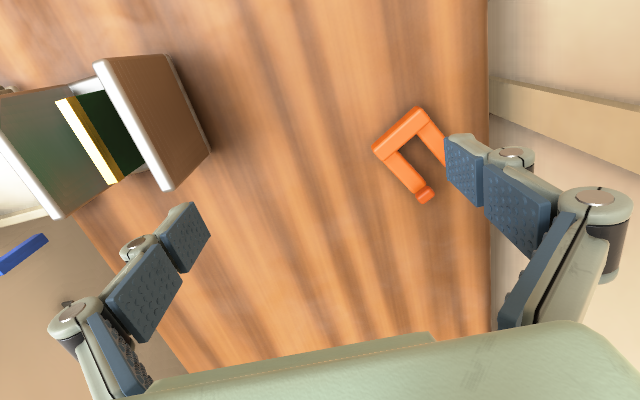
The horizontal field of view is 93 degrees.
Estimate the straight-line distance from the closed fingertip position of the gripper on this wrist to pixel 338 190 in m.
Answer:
0.114

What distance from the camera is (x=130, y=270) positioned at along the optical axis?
122mm

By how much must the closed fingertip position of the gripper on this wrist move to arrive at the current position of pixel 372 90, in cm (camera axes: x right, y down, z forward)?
(4.3, -8.1, 7.2)

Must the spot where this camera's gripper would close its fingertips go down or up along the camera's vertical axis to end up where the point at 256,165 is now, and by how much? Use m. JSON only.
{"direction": "up", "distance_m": 0.025}

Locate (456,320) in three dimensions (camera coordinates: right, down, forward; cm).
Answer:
(16.1, 14.2, 36.2)

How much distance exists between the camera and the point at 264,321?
36.1cm

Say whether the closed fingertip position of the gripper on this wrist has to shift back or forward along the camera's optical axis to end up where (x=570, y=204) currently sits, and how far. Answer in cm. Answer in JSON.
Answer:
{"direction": "back", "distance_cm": 8.4}

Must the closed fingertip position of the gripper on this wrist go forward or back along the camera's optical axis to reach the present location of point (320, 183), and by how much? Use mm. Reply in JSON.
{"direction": "forward", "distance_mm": 109}

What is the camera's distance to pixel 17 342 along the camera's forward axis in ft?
0.960

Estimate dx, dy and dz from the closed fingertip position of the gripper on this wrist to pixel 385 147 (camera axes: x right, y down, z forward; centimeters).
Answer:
(5.4, -3.7, 7.8)

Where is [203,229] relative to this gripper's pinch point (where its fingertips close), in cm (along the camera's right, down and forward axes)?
(-6.6, 2.2, 0.5)

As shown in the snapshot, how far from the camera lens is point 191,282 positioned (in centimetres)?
33.3

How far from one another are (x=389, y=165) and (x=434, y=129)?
4.5cm

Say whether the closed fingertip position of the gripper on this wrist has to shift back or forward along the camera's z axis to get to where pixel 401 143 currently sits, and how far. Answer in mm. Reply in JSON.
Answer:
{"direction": "forward", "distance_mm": 77}

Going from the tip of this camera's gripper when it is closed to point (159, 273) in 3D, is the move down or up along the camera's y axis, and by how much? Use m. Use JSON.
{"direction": "down", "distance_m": 0.037}

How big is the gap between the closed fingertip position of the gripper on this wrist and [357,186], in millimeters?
117

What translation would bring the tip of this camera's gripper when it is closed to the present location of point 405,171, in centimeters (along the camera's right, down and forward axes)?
(7.4, -1.9, 9.1)

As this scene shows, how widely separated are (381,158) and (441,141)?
5.0cm

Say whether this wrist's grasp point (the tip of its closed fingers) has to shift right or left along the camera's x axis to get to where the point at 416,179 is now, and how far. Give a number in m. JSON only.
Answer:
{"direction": "right", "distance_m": 0.084}

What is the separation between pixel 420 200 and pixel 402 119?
0.231ft
